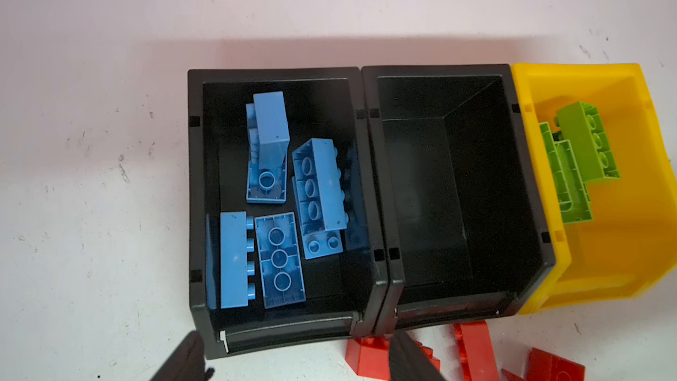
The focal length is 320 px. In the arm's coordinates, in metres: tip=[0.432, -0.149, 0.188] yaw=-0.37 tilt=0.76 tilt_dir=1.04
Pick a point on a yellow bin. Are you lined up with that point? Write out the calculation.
Yellow bin: pixel (635, 188)
Spot straight below the gripper: (266, 301)
Offset right in the image ≈ 0.318 m
Offset up in the image ≈ 0.086 m
Image right, in the arm's axes = (cos(yaw), sin(yaw)) = (cos(-0.37), sin(-0.37)) = (0.932, -0.362)
Image up, in the arm's axes = (-sin(yaw), cos(yaw)) = (0.362, 0.932)
Move = offset right × image right + offset up × image up = 0.318 × (0.932, -0.362) + 0.086 × (0.362, 0.932) = (0.328, -0.035) m
Goal = tip + move = (0.432, -0.149) + (0.328, -0.035) = (0.760, -0.184) m
Distance to move = √(0.328² + (-0.035)²) = 0.330 m
Lined up (within 0.02 m)? 0.330 ≥ 0.02, so no
